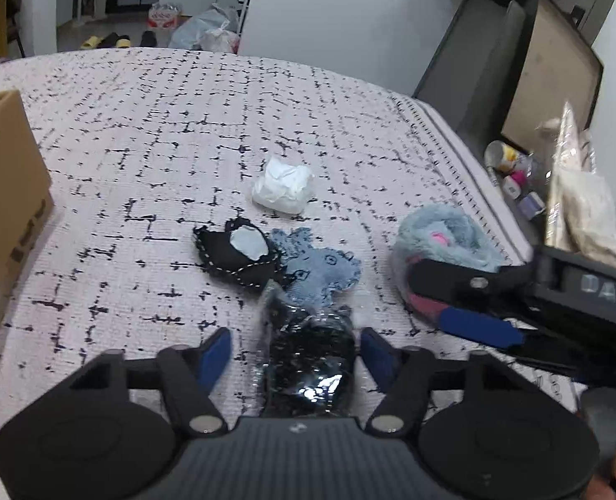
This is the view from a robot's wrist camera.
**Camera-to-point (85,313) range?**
13.9 centimeters

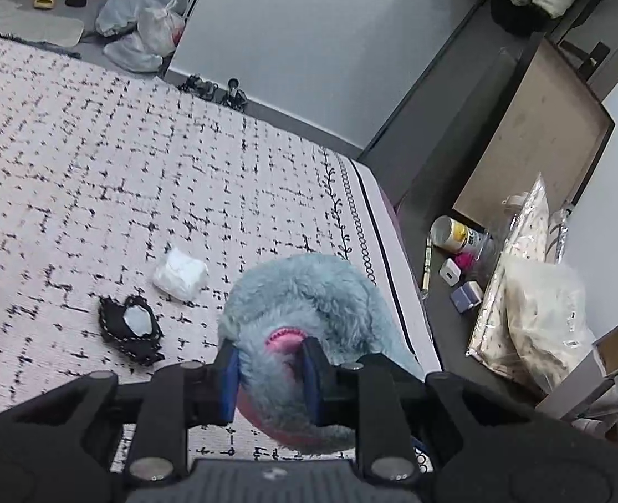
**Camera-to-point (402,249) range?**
61.5 centimeters

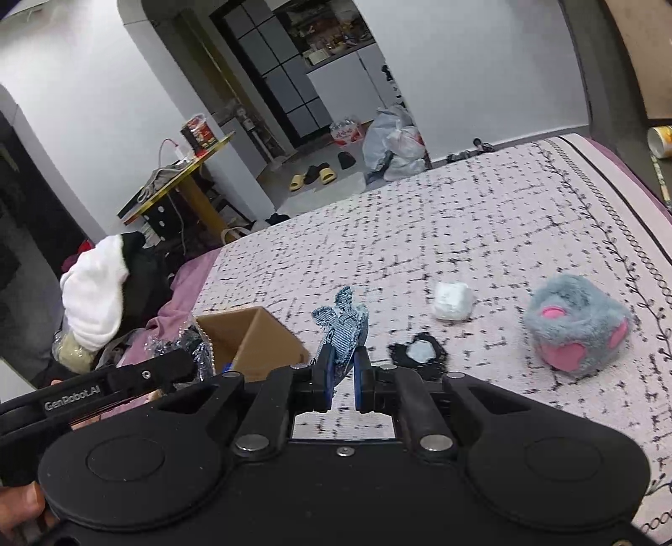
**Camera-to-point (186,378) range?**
16.9 centimeters

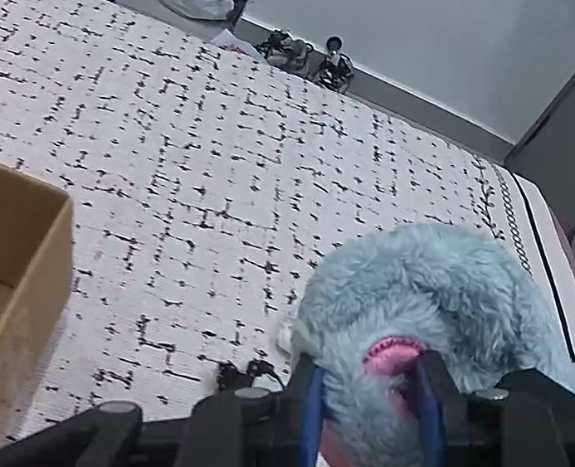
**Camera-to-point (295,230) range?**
52.9 centimeters

